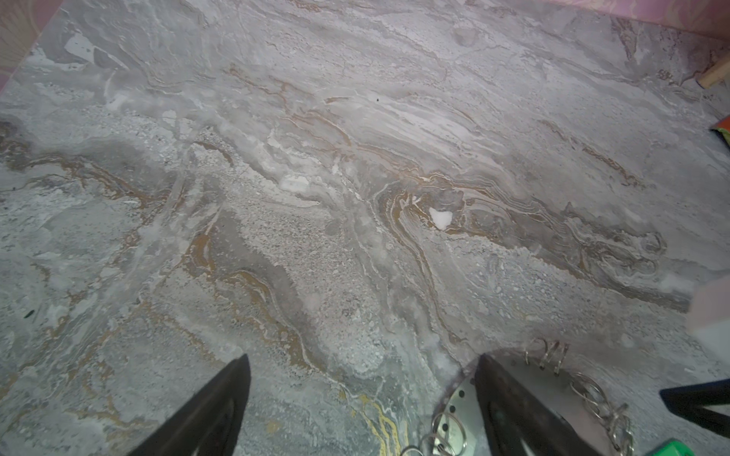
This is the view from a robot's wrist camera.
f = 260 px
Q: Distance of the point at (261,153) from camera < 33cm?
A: yes
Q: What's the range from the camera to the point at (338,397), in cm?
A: Looks like 17.4cm.
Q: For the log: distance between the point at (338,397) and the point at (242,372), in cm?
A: About 10.5cm apart.
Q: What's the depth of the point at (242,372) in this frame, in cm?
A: I'd say 9.2cm.
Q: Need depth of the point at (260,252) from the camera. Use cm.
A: Roughly 19.7cm from the viewpoint.
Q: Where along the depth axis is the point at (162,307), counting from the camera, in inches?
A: 7.0in or so.
